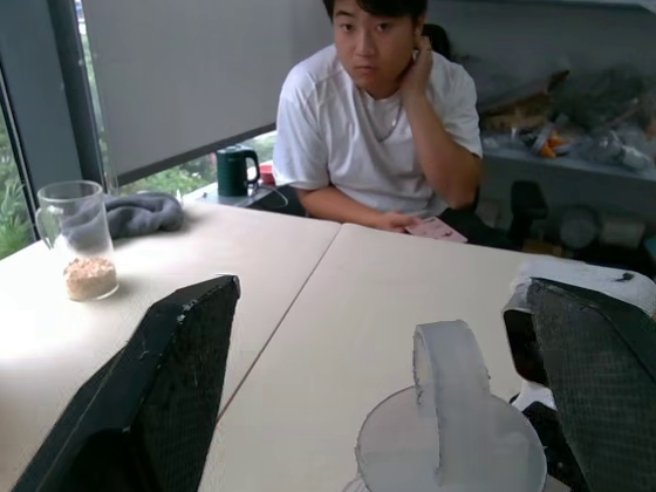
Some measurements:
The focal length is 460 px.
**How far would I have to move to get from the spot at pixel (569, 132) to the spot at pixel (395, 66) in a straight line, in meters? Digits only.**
0.814

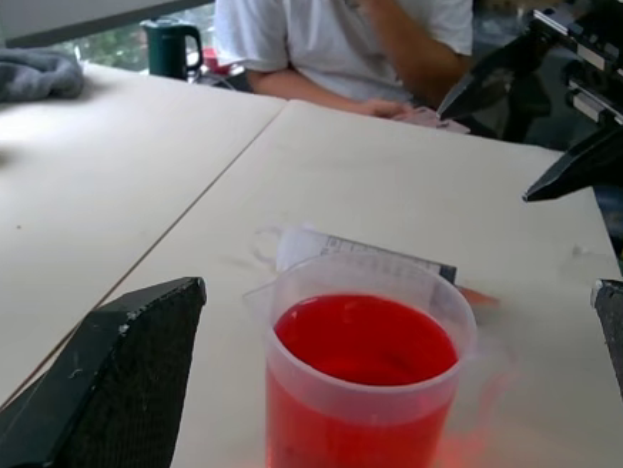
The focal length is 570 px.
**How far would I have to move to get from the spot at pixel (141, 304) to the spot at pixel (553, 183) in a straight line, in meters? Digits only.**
0.249

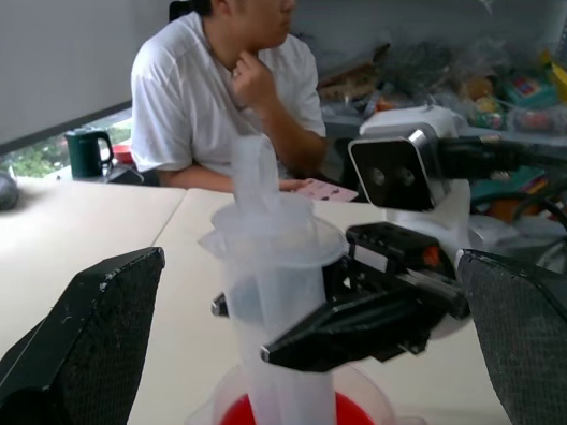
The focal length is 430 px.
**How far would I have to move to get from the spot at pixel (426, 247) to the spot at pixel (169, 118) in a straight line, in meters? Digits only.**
0.819

